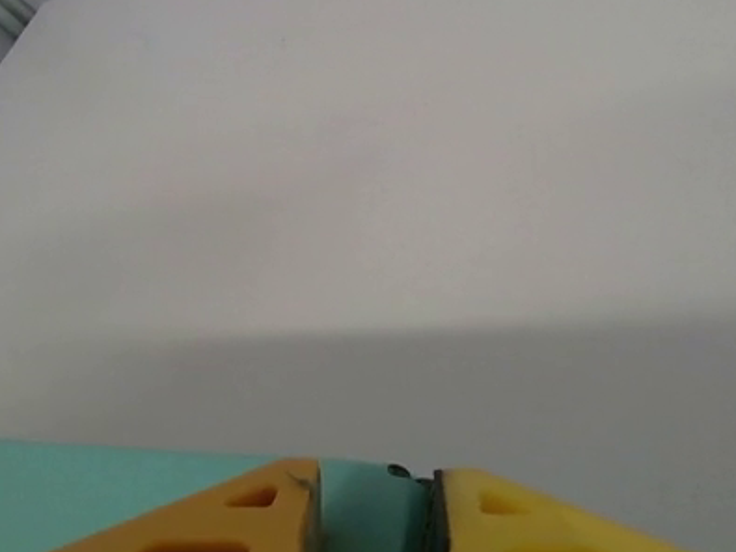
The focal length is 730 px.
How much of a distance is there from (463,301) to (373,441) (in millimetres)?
57

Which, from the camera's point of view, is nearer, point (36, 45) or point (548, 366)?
point (548, 366)

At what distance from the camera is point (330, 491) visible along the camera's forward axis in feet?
0.323

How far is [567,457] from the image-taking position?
0.680 ft

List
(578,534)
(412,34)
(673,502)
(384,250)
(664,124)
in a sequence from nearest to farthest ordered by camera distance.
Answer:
(578,534), (673,502), (664,124), (384,250), (412,34)

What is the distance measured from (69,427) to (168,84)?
0.242 m

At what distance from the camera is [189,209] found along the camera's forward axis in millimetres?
383

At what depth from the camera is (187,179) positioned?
0.400 metres

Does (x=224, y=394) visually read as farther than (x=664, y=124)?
Yes

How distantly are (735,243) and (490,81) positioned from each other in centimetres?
13.3

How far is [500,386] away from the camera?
23.0 centimetres

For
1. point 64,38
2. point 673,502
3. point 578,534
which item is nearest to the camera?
point 578,534

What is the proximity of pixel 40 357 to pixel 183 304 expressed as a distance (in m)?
0.100

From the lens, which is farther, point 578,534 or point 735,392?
point 735,392

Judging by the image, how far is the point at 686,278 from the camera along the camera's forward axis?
21.5 cm

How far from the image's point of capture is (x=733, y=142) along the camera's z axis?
0.230 m

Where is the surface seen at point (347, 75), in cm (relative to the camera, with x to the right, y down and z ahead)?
(-1.0, -10.3, 37.0)

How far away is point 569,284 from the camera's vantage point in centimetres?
23.6

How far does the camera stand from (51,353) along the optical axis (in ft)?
1.248

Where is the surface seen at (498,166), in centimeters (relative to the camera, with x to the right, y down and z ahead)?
(5.1, -4.2, 28.0)

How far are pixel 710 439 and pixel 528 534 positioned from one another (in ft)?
0.448

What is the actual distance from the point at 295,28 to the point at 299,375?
237mm

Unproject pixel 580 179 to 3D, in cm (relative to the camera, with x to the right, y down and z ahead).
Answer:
(7.5, -3.4, 25.5)
